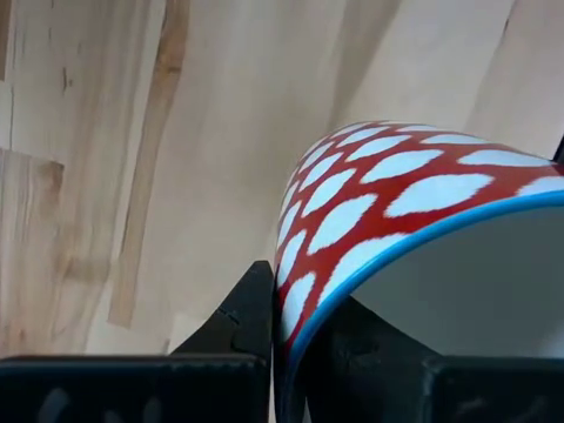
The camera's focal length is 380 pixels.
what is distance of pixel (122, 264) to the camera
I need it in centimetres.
Roughly 23.8cm.
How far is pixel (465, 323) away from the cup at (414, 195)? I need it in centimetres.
They're about 7.6cm apart.
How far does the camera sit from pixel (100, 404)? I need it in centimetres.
Approximately 3.4cm.
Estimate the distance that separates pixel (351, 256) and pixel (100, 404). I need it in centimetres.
4.5cm or so.
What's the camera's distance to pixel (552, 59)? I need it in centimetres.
21.1cm from the camera.
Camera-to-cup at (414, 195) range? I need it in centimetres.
It's roughly 6.8cm from the lens.
